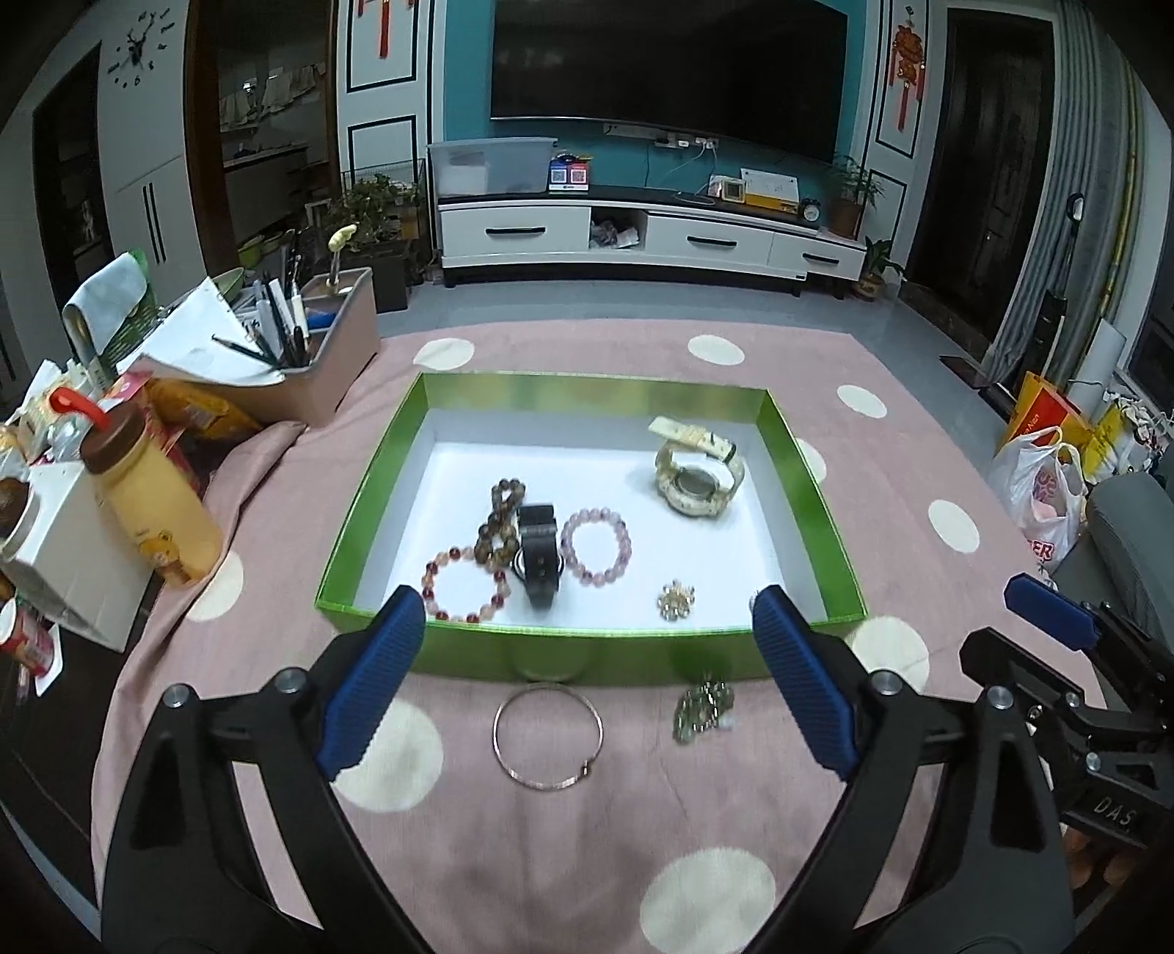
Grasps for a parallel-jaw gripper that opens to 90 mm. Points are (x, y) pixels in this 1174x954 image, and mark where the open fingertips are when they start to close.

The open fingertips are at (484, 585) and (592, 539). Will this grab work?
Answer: Yes

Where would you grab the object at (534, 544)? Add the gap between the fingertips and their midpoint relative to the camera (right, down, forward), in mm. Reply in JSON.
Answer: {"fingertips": [[503, 564], [575, 558]], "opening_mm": 41, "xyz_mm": [-28, 56, 256]}

